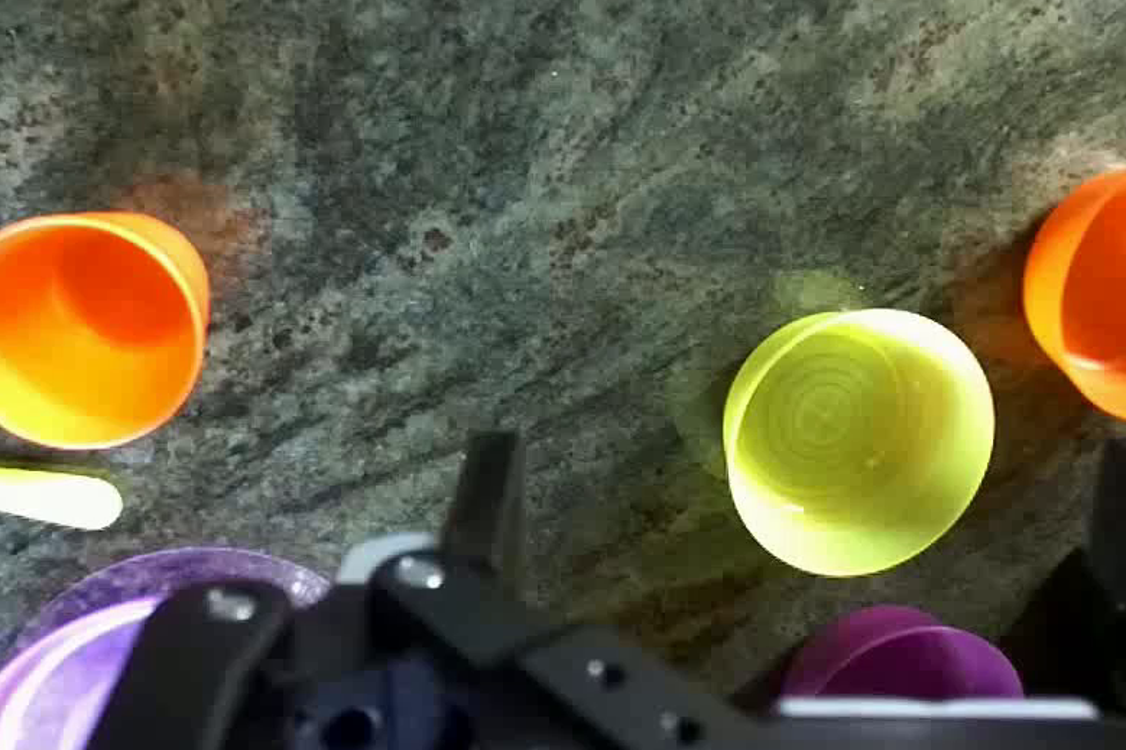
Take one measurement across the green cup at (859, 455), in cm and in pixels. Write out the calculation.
Real size ≈ 11.7 cm
Edge pixels: (849, 312), (869, 573)
Apparent size = √((869 - 849)² + (573 - 312)²) = 262 px
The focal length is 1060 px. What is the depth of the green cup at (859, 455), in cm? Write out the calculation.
Distance = focal length × real size / apparent size = 1060 × 11.7 / 262 = 47.3 cm
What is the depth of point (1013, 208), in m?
0.488
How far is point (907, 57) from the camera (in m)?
0.457
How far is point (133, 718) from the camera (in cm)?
9.2
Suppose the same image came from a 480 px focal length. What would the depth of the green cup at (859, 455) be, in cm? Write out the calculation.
Distance = focal length × real size / apparent size = 480 × 11.7 / 262 = 21.4 cm
